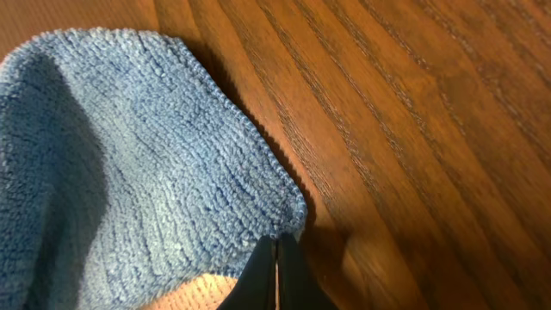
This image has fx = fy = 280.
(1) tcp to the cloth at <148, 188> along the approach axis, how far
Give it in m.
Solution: Roughly 0.031 m
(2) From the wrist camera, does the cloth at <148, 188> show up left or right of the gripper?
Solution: Left
